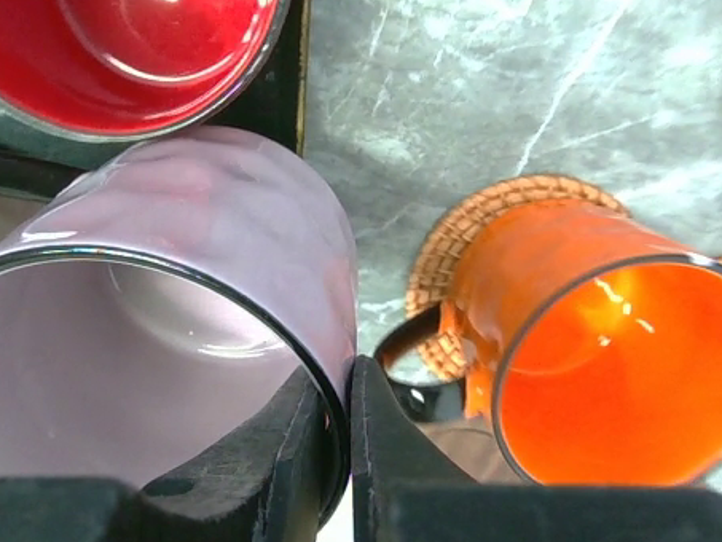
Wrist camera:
the point at <303, 90> distance from lens: 22 cm.
direct distance the point at <391, 278>–the point at <78, 27>: 15 cm.
nearer item, the point at <630, 106> vs the point at <636, 259>: The point at <636, 259>.
the point at <617, 451> camera range: 22 cm.
